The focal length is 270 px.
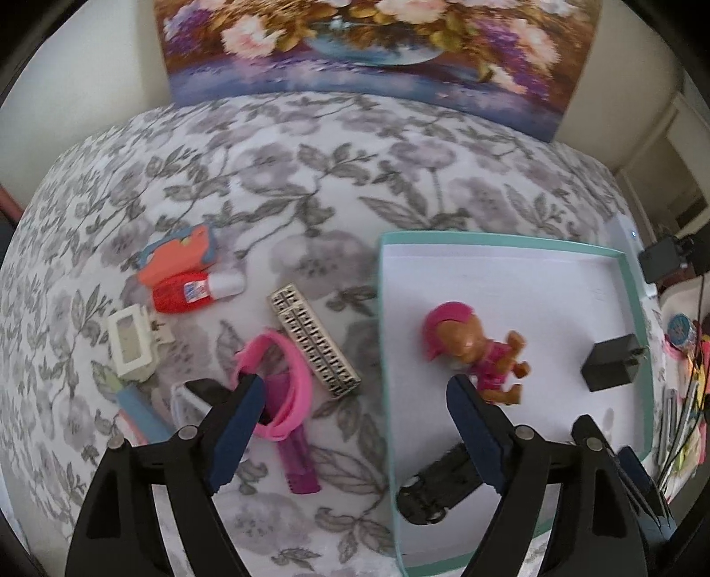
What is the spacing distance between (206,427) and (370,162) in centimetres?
24.5

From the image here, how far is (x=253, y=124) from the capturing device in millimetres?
255

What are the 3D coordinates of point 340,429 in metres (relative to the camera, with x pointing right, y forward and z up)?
(-0.009, 0.162, -0.080)

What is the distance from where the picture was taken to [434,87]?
0.257m

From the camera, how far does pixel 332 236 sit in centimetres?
20.5

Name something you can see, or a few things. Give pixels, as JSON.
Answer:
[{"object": "flower painting", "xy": [377, 53]}]

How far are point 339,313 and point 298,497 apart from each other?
0.431ft

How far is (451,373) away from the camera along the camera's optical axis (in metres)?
0.173

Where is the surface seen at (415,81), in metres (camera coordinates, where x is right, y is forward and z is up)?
(0.078, 0.255, 0.285)

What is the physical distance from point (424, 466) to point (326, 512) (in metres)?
0.072

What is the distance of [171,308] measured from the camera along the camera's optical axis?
0.169 m

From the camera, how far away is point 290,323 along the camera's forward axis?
0.554 feet

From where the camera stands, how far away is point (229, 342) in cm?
17.7

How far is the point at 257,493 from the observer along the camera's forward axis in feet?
0.472

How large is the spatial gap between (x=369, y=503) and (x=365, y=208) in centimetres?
22.2

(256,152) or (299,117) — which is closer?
(256,152)

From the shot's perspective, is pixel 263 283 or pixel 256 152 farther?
pixel 256 152

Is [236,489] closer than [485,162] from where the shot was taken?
Yes
